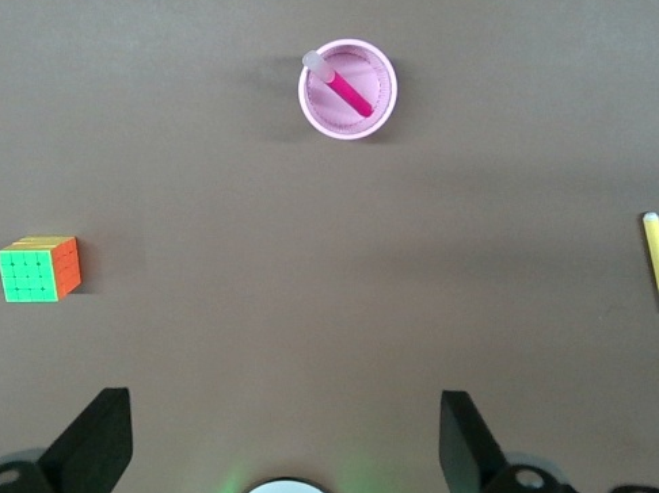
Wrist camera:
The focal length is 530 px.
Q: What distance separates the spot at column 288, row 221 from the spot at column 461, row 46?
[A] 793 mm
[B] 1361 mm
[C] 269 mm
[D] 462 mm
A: C
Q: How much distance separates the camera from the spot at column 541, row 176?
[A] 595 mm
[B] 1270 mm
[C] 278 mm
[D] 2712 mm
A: A
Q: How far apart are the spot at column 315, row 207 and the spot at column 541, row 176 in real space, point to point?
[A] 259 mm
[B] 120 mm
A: A
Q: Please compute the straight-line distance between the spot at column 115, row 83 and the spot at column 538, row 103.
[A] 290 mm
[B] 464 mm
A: B
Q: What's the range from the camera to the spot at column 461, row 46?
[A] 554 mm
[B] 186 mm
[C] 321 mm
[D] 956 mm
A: A
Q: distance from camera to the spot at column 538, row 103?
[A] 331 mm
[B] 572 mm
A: B
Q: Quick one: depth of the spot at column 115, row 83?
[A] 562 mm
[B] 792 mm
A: A
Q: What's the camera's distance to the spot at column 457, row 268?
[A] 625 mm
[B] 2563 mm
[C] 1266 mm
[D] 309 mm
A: A
